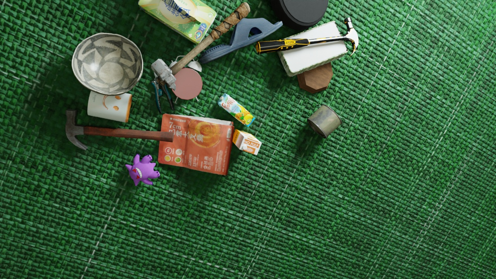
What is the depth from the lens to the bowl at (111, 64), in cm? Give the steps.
Edges: (71, 64), (143, 64)
Real span parallel to the image plane ≈ 19.5 cm
Span in pixels = 143 − 71 = 72 px
Focal length ≈ 360 px
Depth = focal length × real span ÷ span in pixels = 360 × 19.5 ÷ 72 = 97.5 cm
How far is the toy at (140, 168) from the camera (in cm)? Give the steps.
Edges: (135, 155), (152, 184)
Real span parallel to the image plane ≈ 10.3 cm
Span in pixels = √((152 − 135)² + (184 − 155)²) = 34 px
Depth = focal length × real span ÷ span in pixels = 360 × 10.3 ÷ 34 = 109.1 cm
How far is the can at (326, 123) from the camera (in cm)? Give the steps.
Edges: (314, 131), (334, 111)
Real span parallel to the image plane ≈ 9.3 cm
Span in pixels = √((334 − 314)² + (131 − 111)²) = 28 px
Depth = focal length × real span ÷ span in pixels = 360 × 9.3 ÷ 28 = 119.6 cm
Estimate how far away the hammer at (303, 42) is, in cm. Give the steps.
Edges: (258, 53), (354, 28)
Real span parallel to the image plane ≈ 29.7 cm
Span in pixels = √((354 − 258)² + (53 − 28)²) = 99 px
Depth = focal length × real span ÷ span in pixels = 360 × 29.7 ÷ 99 = 108.0 cm
